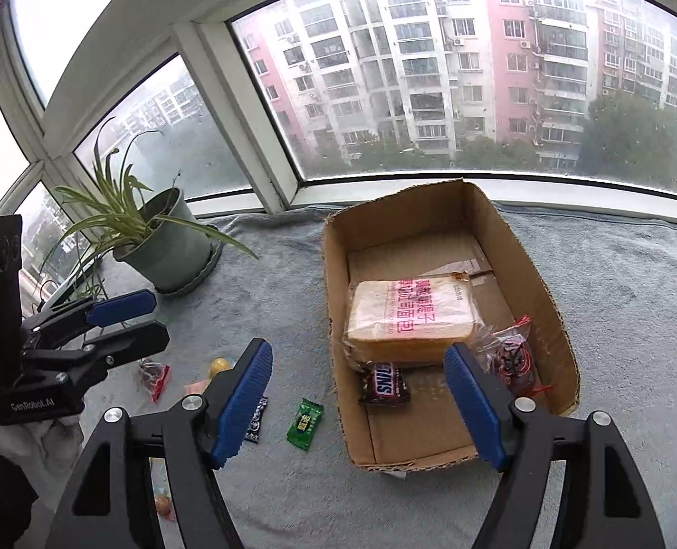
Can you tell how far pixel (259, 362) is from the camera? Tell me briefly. The camera is 10.0 centimeters from pixel (259, 362).
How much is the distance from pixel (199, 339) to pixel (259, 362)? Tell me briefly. It's about 30.2 centimeters.
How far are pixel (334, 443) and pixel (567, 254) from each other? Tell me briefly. That's roughly 31.8 centimeters.
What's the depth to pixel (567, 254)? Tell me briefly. Somewhere near 25.9 centimeters.
